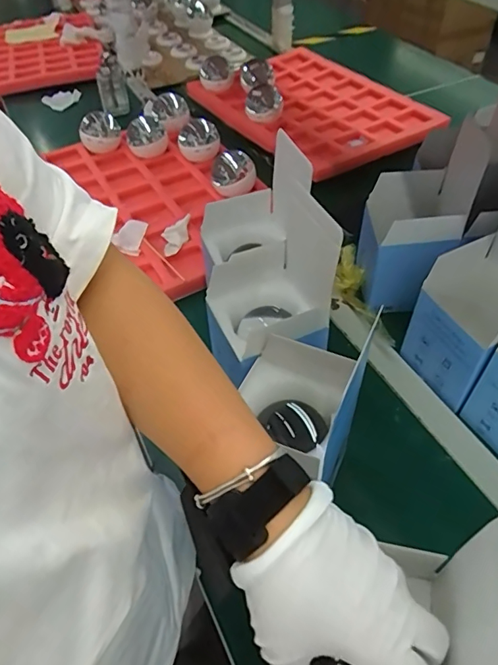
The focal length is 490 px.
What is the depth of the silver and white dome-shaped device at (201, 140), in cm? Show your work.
Endpoints: (197, 117), (197, 163)
Real size ≈ 8.7 cm
Size in the image = 163 − 117 = 46 px
Distance = focal length × real size ÷ size in the image = 490 × 8.7 ÷ 46 = 92.7 cm
